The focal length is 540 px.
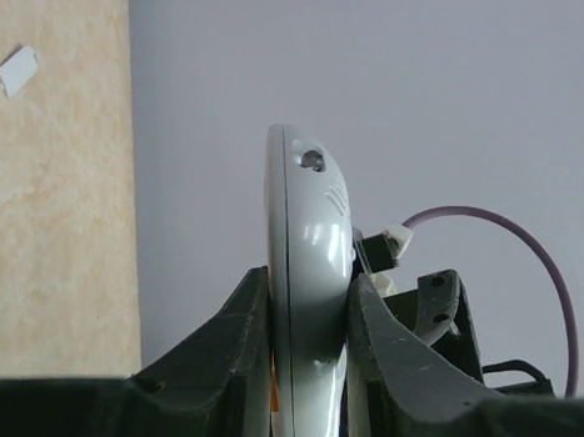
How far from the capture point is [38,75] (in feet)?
1.783

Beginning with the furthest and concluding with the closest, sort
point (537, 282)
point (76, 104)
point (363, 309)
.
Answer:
point (537, 282), point (76, 104), point (363, 309)

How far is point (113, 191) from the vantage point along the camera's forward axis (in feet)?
2.433

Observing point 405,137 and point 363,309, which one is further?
point 405,137

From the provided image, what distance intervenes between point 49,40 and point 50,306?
0.278 m

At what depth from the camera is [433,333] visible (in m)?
0.249

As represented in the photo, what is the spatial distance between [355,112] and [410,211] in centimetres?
18.9

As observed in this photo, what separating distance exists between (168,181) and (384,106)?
0.383 metres

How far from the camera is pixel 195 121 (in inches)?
35.84

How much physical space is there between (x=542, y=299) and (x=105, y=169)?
70.5cm

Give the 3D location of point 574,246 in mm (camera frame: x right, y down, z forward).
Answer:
(471, 47, 882)

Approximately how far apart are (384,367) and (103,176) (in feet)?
2.233

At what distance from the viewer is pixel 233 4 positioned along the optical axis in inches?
36.28

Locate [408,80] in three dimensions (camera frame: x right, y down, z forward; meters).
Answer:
(0.197, -0.233, 0.906)

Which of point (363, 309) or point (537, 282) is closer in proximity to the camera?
point (363, 309)

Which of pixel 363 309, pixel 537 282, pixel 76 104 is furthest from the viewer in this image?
pixel 537 282

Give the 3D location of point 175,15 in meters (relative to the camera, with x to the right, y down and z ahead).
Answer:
(-0.198, -0.347, 0.923)

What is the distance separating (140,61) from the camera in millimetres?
919

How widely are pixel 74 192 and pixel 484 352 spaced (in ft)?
2.184

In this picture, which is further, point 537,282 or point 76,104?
point 537,282

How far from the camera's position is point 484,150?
0.895 metres

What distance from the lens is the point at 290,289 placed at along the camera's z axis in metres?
0.117

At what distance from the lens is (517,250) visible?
0.884m
